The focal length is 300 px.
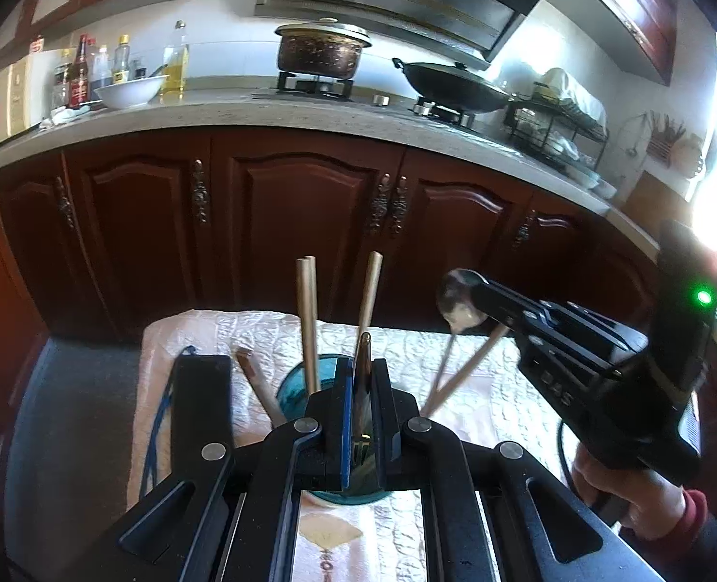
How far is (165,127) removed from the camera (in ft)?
1.355

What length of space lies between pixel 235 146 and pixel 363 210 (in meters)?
0.310

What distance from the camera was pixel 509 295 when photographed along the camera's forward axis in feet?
0.566

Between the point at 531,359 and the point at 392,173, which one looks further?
the point at 392,173

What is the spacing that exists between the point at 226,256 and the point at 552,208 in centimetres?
90.1

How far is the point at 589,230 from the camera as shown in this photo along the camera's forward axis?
0.798 metres

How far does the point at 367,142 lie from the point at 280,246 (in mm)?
309

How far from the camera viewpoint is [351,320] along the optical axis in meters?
0.881

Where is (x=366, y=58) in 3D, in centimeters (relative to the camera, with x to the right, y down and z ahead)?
(3.0, -83.0, 82.1)

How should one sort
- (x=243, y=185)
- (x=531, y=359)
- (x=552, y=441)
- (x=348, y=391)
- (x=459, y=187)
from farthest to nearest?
(x=459, y=187) → (x=243, y=185) → (x=552, y=441) → (x=531, y=359) → (x=348, y=391)

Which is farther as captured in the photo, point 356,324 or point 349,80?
point 356,324

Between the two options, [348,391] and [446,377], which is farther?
[446,377]

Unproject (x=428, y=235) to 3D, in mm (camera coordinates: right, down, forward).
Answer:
(173, -139, 719)

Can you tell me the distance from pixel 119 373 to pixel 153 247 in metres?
0.522

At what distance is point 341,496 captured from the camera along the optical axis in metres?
0.178

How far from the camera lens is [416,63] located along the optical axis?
2.126 ft

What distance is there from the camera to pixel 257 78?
2.616 feet

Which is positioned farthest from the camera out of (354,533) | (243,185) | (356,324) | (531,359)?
(356,324)

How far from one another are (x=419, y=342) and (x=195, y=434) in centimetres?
30.3

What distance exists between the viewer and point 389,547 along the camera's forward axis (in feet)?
0.728

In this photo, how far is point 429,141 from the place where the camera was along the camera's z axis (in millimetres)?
539

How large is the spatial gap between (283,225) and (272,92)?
32.6 centimetres

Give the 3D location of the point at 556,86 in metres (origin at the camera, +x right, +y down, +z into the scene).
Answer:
(0.773, -0.810, 0.758)
